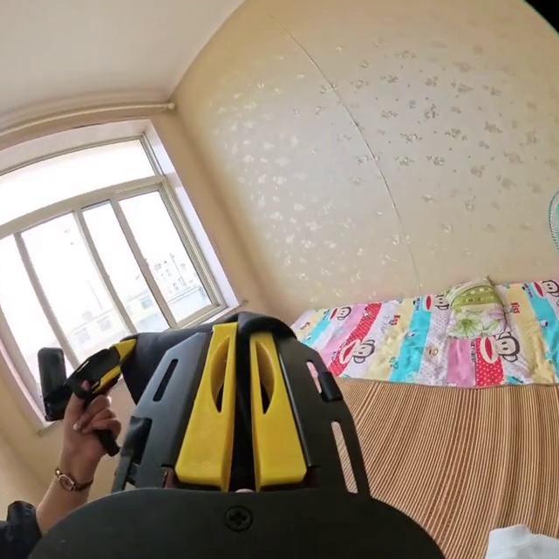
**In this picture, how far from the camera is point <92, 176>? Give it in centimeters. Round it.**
Roughly 157cm.

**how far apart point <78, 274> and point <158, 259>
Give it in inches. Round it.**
Roughly 25in.

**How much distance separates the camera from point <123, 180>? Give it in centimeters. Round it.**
Roughly 175cm.

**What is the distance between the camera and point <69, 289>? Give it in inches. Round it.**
Roughly 51in.

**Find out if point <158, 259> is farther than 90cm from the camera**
Yes.

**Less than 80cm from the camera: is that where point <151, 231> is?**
No.

